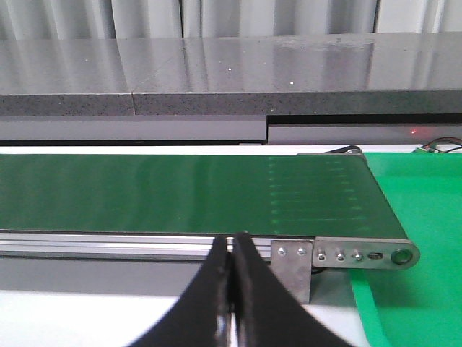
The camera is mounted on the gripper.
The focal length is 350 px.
Forward distance along the gripper's pointing direction, fingertips to the green tray near (x=409, y=307) in cm? A rough figure will do. Reply in plain English. -> Looking down the gripper's axis, the fingertips are behind the green tray near (x=409, y=307) by 15 centimetres.
How far must I translate sideways so my jaws align with the green tray near (x=409, y=307) in cm? A rough figure will do. Reply in plain English. -> The side-to-side move that centers the gripper on the green tray near (x=409, y=307) is 15 centimetres to the right.
wrist camera vertical offset from the gripper's centerline to the green tray near (x=409, y=307)
In cm, please. A rough figure will do. Reply in plain English. -> The gripper's vertical error to the green tray near (x=409, y=307), expressed in its own frame, is 15 centimetres down.
